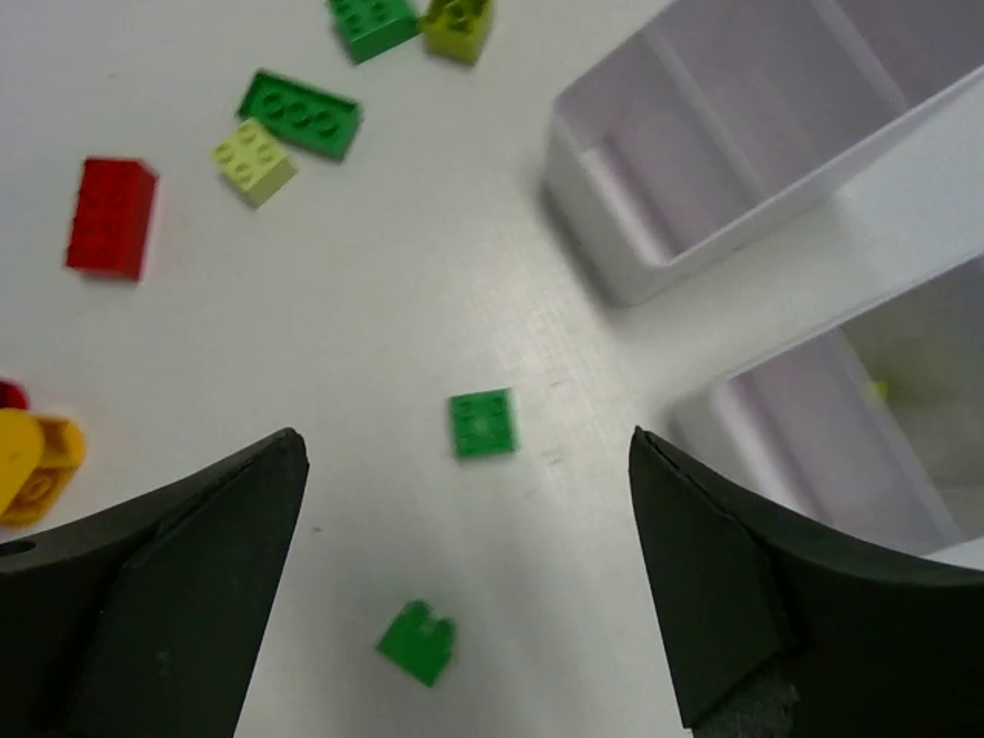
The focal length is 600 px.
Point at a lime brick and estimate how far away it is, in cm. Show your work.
Location: (251, 160)
Endpoints: (231, 182), (276, 142)
Span in pixels = sqrt((276 - 231)^2 + (182 - 142)^2) = 60 px
Physical span ≈ 3.2 cm
Depth = focal length * physical span / span in pixels = 600 * 3.2 / 60 = 32.0 cm
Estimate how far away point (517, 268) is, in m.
0.330
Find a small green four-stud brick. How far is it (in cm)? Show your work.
Location: (480, 415)
Endpoints: (477, 394), (486, 453)
Span in pixels = sqrt((486 - 477)^2 + (453 - 394)^2) = 60 px
Physical span ≈ 3.0 cm
Depth = focal length * physical span / span in pixels = 600 * 3.0 / 60 = 30.0 cm
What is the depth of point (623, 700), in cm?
29.6
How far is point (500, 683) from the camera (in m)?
0.298
